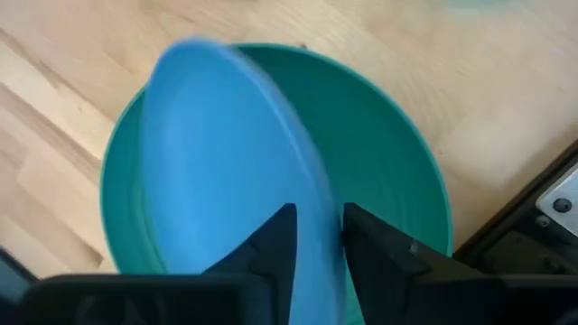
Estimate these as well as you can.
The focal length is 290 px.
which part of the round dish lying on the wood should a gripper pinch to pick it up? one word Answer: rim
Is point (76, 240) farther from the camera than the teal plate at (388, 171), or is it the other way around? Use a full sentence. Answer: Of point (76, 240) and the teal plate at (388, 171), the more distant from the viewpoint is point (76, 240).
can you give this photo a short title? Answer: blue plate above a teal plate
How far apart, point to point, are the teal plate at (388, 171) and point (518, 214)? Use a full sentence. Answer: The vector from the teal plate at (388, 171) to point (518, 214) has a length of 87 mm.
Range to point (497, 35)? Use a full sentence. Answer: The camera is separated from point (497, 35) by 187 mm.
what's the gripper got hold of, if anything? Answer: a blue plate
